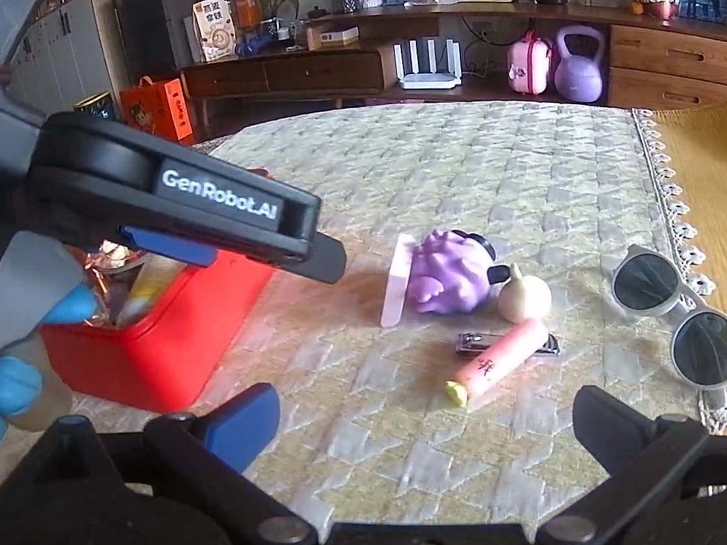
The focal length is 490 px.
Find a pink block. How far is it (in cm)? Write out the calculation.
Pixel: (399, 281)
Endpoints: (388, 327), (406, 234)
Size in pixels = sqrt((406 - 388)^2 + (327 - 234)^2) = 95 px
Real size: about 5.7 cm
Depth = focal length * real size / size in pixels = 490 * 5.7 / 95 = 29.4 cm
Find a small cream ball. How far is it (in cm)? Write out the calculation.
Pixel: (524, 297)
Endpoints: (501, 288), (549, 312)
Size in pixels = sqrt((549 - 501)^2 + (312 - 288)^2) = 54 px
Real size: about 3.1 cm
Depth = focal length * real size / size in pixels = 490 * 3.1 / 54 = 28.1 cm
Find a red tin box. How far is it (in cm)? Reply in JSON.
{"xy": [176, 346], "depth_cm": 23.7}
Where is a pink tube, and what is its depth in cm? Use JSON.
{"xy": [498, 362], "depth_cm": 23.9}
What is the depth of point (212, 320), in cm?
27.0
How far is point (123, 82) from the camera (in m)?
2.367
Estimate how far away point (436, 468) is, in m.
0.212
